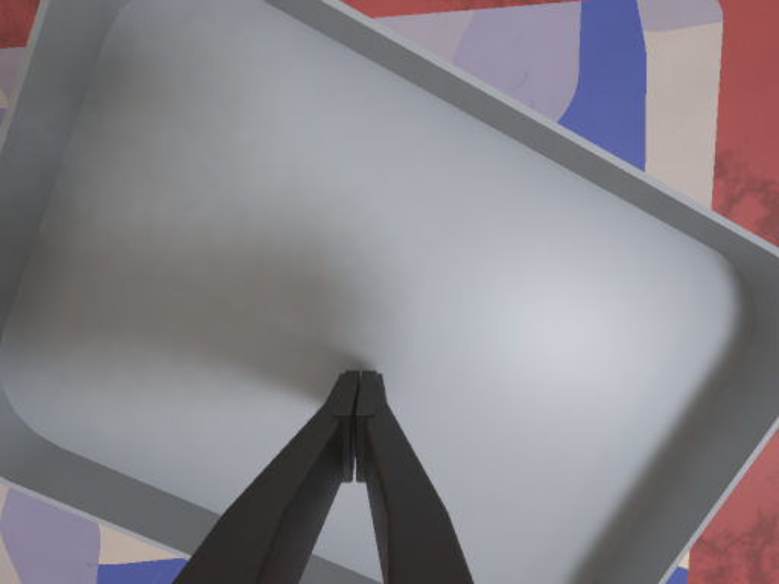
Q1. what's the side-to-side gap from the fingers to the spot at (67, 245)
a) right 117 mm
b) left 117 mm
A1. b)

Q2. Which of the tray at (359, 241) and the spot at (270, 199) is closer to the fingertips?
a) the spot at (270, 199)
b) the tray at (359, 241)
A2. b)

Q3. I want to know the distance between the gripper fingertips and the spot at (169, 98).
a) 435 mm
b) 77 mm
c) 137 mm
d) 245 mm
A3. c)

